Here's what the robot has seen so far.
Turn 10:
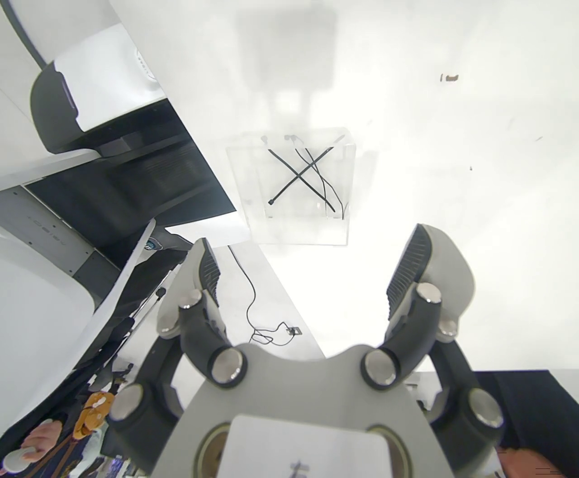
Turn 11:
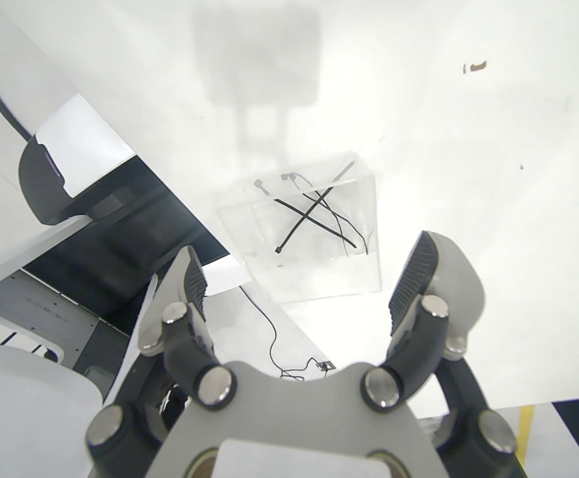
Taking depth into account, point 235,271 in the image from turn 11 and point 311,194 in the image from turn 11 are 563 mm apart.
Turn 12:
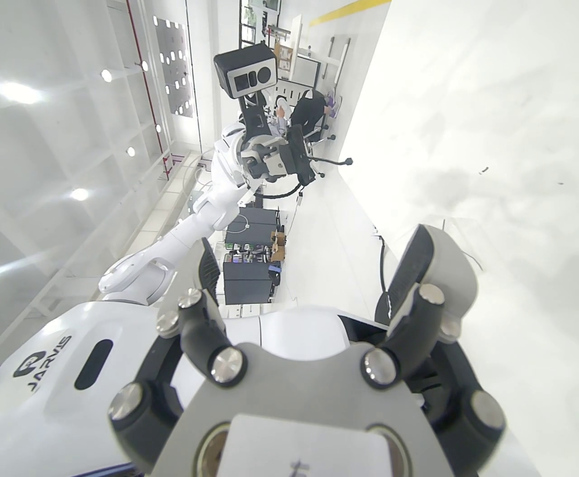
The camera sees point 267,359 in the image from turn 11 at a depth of 1633 mm.
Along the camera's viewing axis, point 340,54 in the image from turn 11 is 116 mm out.
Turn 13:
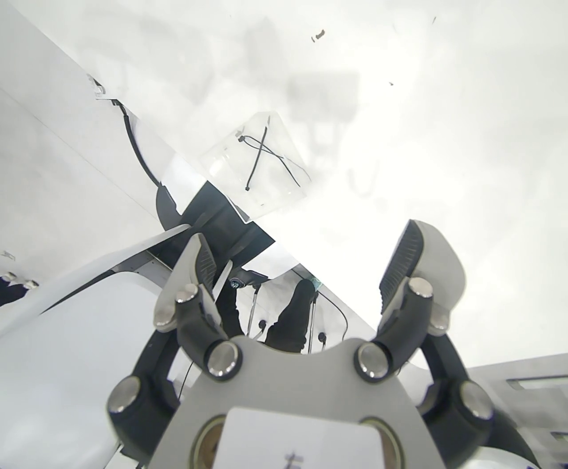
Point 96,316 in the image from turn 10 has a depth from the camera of 290 mm.
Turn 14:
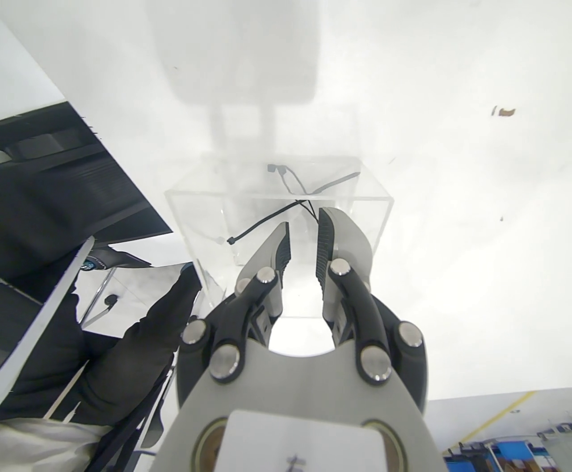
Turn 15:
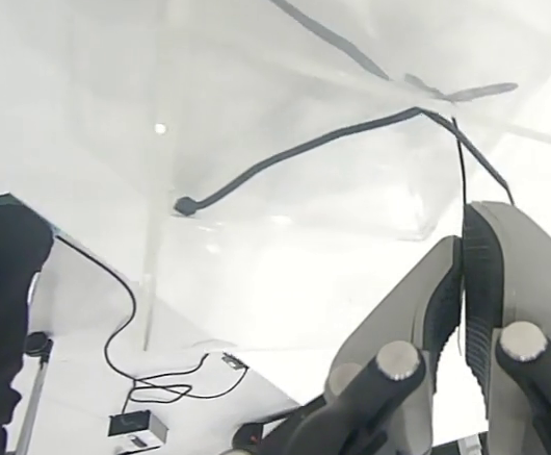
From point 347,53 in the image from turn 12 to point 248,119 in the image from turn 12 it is 2822 mm.
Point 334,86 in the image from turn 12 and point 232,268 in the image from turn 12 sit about 4046 mm from each other.
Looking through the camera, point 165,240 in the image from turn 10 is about 690 mm away.
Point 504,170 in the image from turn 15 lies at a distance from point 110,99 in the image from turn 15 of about 111 mm.
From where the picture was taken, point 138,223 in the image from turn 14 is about 506 mm away.
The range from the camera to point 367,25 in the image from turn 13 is 165 mm.
